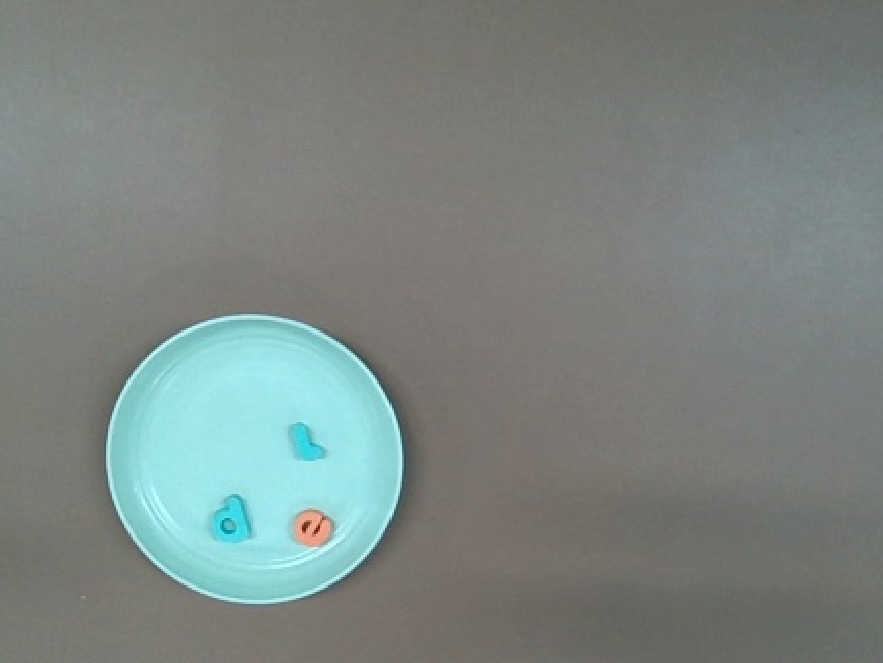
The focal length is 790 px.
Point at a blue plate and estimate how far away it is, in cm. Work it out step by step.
Pixel: (249, 427)
Edges: (107, 460), (402, 460)
Apparent size = 402 − 107 = 295 px
True size ≈ 19.9 cm
Distance = focal length × true size ÷ apparent size = 790 × 19.9 ÷ 295 = 53.3 cm
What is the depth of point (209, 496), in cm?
55.2
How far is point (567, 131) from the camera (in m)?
0.51
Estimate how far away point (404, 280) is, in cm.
53.1
